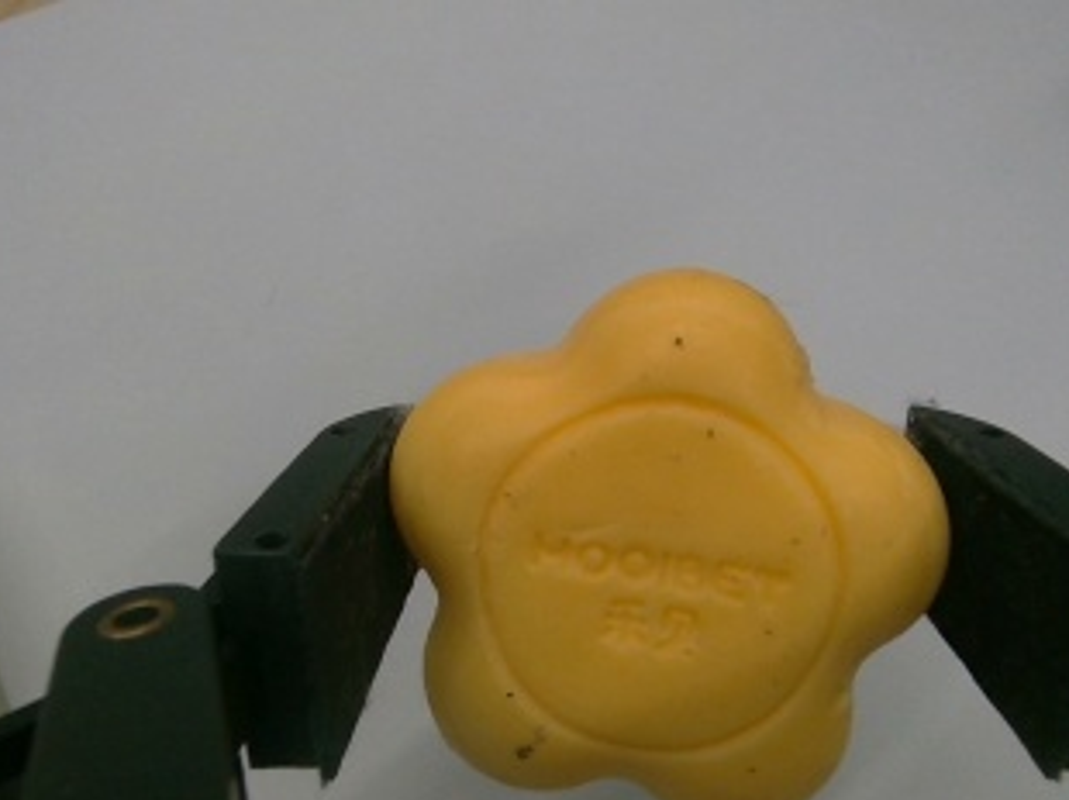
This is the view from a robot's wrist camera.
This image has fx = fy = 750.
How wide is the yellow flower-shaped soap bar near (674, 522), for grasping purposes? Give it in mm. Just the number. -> 55
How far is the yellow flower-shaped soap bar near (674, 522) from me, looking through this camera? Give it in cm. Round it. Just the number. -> 7
